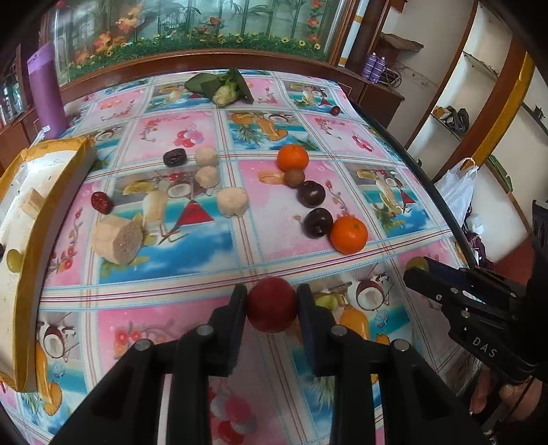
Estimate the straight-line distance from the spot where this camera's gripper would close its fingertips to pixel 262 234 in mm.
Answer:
64

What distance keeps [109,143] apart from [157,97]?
0.558ft

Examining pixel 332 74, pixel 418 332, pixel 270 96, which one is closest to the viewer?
pixel 418 332

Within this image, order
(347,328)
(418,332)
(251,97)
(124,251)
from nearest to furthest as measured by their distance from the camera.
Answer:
(347,328)
(124,251)
(418,332)
(251,97)

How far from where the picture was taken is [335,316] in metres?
0.15

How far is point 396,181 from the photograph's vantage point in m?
0.28

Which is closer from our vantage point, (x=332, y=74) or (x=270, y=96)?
(x=270, y=96)

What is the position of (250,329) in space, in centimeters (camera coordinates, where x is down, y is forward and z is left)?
(6.6, 13.9, 1.5)

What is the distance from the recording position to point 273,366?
12.6cm

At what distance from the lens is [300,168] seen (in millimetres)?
220

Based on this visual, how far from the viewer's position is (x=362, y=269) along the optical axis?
0.18 m

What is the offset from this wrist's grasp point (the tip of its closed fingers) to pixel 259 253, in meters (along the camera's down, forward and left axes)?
(-0.020, 0.042, 0.009)

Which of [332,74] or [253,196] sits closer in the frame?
[253,196]

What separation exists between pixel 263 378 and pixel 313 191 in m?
0.17

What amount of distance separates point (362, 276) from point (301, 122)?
275 mm

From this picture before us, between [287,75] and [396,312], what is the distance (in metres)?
0.54

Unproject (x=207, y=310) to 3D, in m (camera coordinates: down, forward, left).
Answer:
(0.054, 0.140, 0.045)

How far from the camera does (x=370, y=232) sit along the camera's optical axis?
0.693 ft

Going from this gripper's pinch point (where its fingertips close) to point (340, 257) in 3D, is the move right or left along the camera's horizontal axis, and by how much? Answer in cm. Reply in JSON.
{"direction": "right", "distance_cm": 6.5}

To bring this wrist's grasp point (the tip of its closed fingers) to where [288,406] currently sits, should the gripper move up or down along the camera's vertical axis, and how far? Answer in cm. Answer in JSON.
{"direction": "down", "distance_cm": 8.3}

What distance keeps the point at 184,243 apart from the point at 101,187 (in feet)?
0.43

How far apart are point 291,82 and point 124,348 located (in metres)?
0.55

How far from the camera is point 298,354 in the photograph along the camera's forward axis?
0.13m

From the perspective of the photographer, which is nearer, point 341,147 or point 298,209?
point 298,209

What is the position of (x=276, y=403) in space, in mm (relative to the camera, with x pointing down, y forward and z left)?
(115, 110, -4)

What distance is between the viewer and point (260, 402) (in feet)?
0.36

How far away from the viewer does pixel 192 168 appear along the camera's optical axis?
210mm
